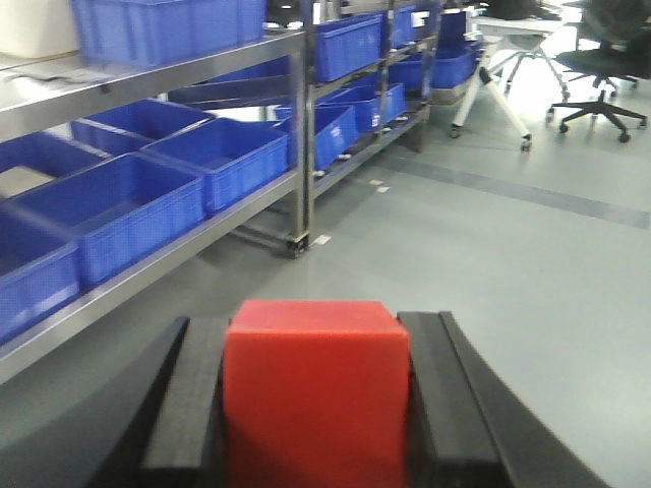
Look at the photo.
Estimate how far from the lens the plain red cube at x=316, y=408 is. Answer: 0.09 m
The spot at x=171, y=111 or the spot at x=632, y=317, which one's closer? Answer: the spot at x=632, y=317
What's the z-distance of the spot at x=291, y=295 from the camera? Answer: 1.83 m
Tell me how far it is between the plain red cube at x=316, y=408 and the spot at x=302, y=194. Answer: 1.84 m
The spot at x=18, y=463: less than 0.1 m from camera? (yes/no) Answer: yes
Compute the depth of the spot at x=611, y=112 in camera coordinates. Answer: 3.35 m
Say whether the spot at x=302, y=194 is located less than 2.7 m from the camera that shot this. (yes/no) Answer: yes
